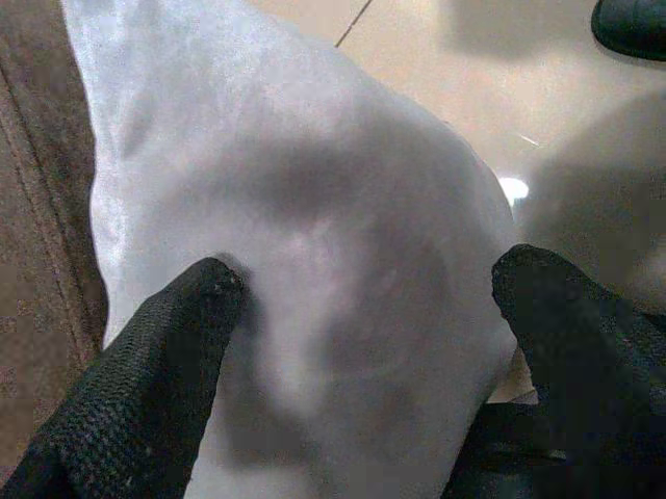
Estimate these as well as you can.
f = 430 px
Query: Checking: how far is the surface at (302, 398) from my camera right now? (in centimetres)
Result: 10.7 cm
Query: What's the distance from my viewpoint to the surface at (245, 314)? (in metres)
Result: 0.106 m
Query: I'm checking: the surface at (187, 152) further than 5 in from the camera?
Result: no
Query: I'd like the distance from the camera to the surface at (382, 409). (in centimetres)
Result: 11.7 cm
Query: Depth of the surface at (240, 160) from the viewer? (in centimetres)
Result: 10.2 cm
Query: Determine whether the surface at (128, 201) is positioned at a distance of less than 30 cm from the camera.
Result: yes
